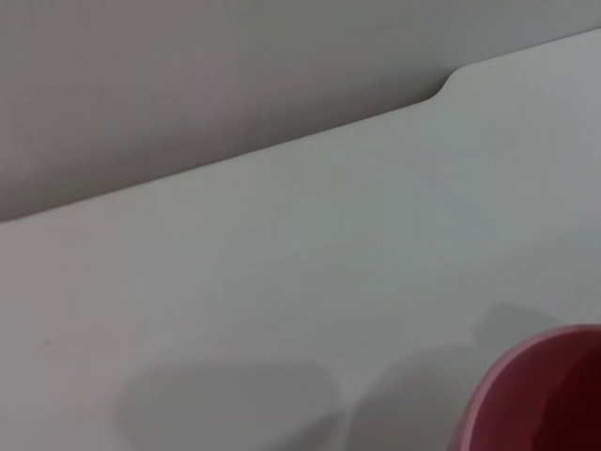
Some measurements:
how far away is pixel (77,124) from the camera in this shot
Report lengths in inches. I'd say 13.6 inches.
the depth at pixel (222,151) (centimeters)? The depth is 42.3 centimeters.
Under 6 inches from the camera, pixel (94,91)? No.
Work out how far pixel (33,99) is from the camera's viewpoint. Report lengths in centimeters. Roughly 31.7 centimeters from the viewpoint.
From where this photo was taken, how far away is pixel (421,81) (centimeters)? Roughly 47.4 centimeters.
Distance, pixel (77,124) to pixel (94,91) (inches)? My estimate is 1.0 inches.
